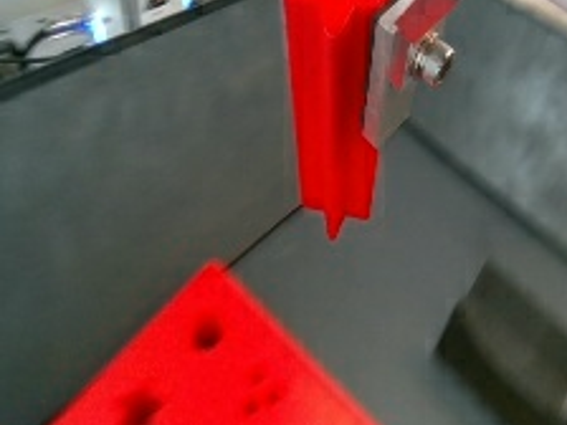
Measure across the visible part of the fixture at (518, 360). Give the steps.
Real span ≈ 11.1 cm
Edges: (480, 399), (557, 322)
Span in pixels = √((557 − 480)² + (399 − 322)²) = 109 px
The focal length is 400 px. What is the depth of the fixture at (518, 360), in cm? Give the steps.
Distance from the camera = focal length × real span / span in pixels = 400 × 11.1 / 109 = 40.7 cm
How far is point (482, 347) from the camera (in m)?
0.38
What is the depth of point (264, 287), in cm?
45.2
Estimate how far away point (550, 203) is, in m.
0.54
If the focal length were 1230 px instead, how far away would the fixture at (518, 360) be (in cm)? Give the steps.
Distance from the camera = focal length × real span / span in pixels = 1230 × 11.1 / 109 = 125.3 cm
